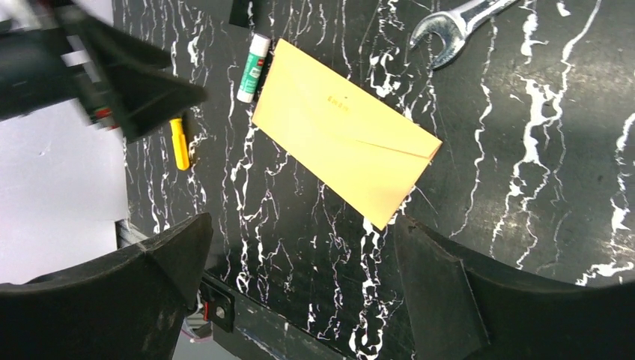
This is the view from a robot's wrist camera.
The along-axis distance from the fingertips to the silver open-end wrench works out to 181 mm.
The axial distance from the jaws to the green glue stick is 281 mm.
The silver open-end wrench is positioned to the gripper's right.
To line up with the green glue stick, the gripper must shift left.
